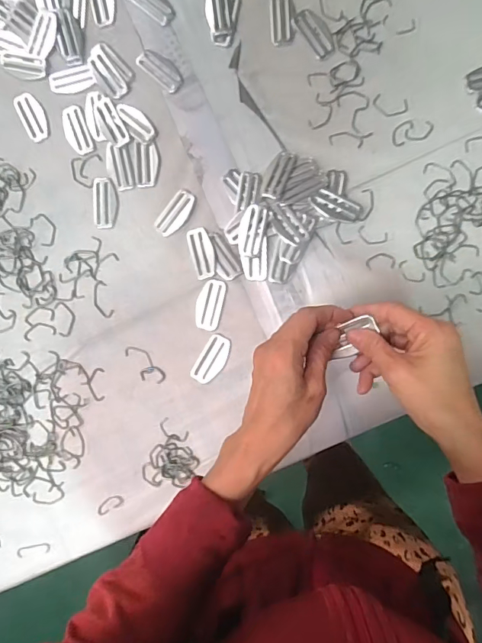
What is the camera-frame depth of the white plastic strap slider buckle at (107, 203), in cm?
52.6
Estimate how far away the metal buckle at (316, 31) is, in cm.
49.6
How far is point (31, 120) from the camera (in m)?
0.524
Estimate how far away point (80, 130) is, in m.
0.522
